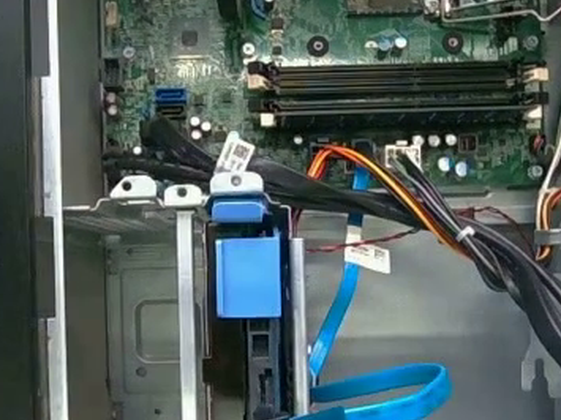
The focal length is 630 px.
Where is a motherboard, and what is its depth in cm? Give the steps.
Location: (275, 15)
Edge pixels: (105, 33), (542, 33)
Apparent size = 542 - 105 = 437 px
Physical size ≈ 24.3 cm
Depth = focal length * physical size / apparent size = 630 * 24.3 / 437 = 35.0 cm
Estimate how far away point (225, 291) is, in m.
0.21
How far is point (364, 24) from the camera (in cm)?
34.8
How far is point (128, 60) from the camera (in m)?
0.35
